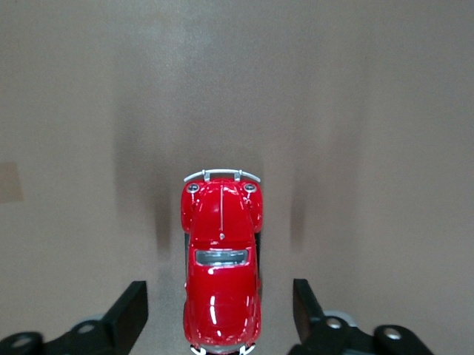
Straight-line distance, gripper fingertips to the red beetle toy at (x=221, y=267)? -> About 3.1 centimetres.
